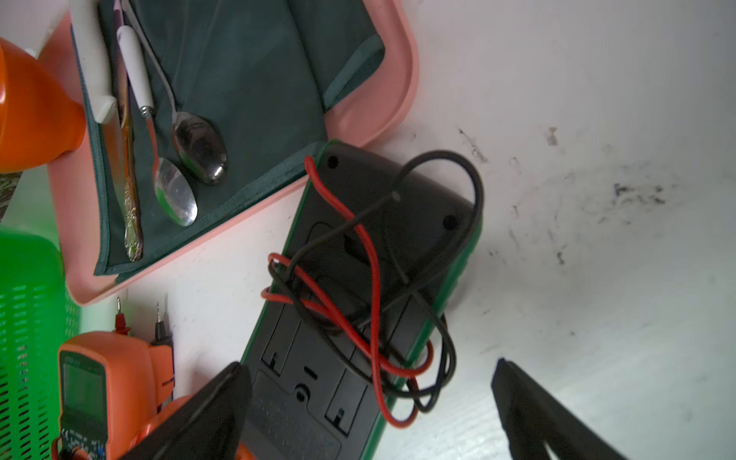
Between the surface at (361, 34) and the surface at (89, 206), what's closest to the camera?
The surface at (361, 34), I think.
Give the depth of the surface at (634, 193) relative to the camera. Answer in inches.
Looks like 4.2 inches.
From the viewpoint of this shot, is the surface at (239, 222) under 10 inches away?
Yes
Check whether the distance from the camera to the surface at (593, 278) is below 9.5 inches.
Yes
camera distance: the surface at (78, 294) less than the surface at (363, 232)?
No
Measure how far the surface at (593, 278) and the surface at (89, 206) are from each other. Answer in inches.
Just about 16.3 inches.
